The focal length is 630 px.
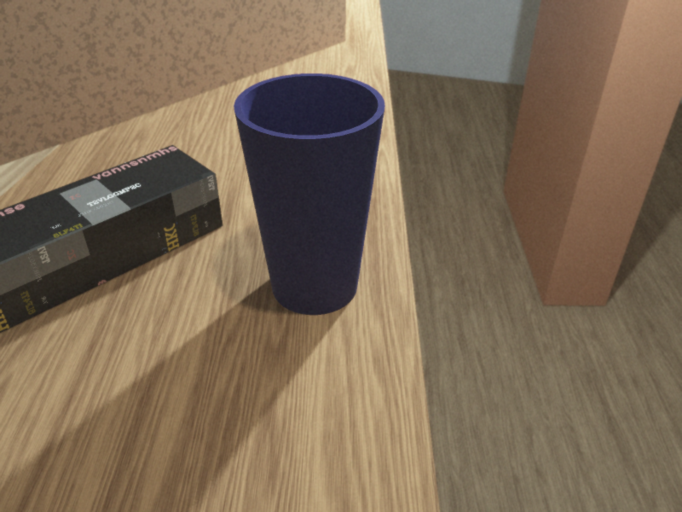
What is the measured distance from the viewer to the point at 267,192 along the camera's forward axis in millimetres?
272

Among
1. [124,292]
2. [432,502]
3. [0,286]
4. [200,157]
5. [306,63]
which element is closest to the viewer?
[432,502]

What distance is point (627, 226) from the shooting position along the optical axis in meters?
1.524

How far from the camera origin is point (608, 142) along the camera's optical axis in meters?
1.383

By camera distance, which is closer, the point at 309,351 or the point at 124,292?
the point at 309,351

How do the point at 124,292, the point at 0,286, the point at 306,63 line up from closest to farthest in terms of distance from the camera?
the point at 0,286 → the point at 124,292 → the point at 306,63

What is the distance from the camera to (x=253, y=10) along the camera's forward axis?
1.727ft

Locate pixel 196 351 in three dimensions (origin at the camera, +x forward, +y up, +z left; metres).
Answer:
(0.299, -0.045, 0.069)

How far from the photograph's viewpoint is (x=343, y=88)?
0.962 feet

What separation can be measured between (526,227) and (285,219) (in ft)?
5.503

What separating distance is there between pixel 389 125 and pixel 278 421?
0.281 m

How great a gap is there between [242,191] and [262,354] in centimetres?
14.4

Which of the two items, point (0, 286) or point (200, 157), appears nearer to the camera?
point (0, 286)

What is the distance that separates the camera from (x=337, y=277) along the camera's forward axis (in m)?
0.304

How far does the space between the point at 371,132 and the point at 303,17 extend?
13.95 inches

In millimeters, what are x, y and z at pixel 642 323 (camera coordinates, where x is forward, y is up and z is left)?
(1640, -177, -787)

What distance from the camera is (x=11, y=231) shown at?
1.014ft

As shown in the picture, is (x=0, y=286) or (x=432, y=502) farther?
(x=0, y=286)

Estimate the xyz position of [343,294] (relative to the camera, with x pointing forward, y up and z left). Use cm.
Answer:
(31.6, -2.0, -0.2)

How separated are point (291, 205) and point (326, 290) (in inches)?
2.18

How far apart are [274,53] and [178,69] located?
100 millimetres

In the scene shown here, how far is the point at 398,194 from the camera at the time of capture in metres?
0.407

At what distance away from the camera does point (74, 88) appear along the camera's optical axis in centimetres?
44.5
